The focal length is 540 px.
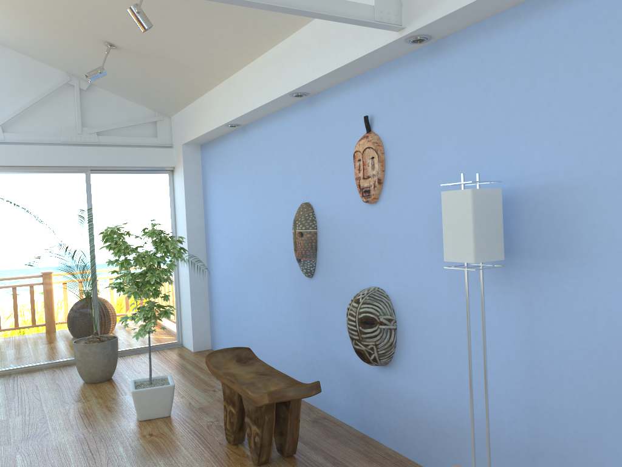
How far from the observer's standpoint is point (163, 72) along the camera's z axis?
4735mm

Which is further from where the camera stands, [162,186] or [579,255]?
[162,186]

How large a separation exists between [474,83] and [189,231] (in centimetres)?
390

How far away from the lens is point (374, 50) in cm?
275

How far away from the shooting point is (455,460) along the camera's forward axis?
269 cm

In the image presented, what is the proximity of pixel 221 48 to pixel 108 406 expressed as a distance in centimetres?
283

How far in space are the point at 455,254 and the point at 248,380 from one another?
5.00ft

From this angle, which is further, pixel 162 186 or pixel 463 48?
pixel 162 186

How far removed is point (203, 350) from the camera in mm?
5784

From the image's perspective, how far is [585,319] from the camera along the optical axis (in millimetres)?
2038

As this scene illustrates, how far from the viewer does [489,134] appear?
239 cm

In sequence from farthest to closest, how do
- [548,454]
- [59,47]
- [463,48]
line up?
[59,47] > [463,48] > [548,454]

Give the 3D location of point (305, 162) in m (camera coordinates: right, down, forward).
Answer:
(-0.04, -0.50, 3.82)

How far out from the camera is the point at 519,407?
2327mm

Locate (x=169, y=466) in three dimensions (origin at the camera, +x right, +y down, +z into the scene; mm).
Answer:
(-804, 1317, 3054)

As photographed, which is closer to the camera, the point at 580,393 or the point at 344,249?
the point at 580,393

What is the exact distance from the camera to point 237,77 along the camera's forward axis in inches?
169

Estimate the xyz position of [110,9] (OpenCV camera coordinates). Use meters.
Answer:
(-1.43, -1.59, 3.84)

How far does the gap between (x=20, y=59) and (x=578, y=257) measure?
17.6 ft

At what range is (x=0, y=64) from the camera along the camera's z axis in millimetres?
5195

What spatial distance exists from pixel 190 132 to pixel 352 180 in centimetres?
264

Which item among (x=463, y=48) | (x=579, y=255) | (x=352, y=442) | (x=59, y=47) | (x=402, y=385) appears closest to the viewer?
(x=579, y=255)

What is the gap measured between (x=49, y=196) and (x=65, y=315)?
3.95 ft
